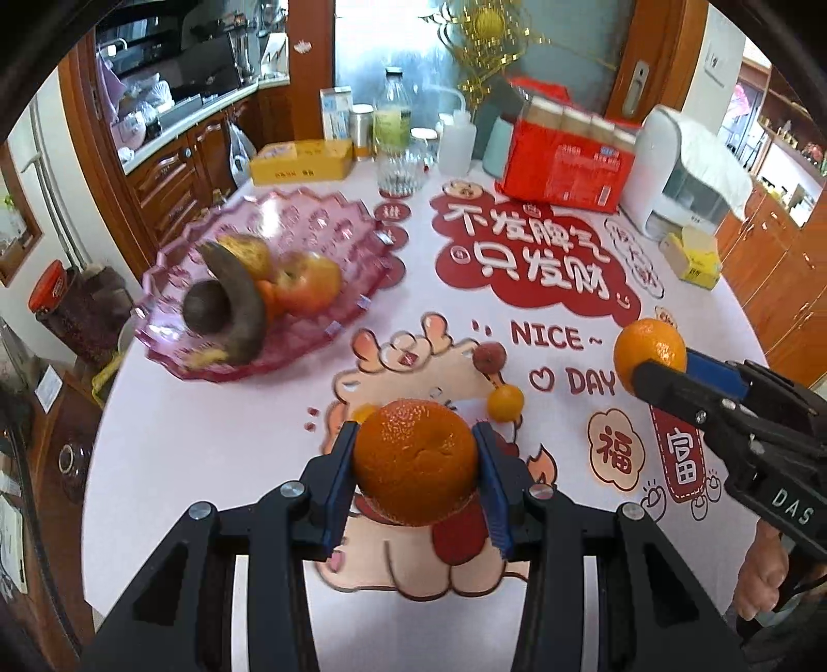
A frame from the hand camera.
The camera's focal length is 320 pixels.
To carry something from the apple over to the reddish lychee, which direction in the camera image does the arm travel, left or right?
right
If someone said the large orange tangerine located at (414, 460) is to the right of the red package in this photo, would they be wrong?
yes
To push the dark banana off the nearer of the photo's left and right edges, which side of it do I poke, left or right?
right
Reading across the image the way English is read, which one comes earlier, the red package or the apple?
the apple
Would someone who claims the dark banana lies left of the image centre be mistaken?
no
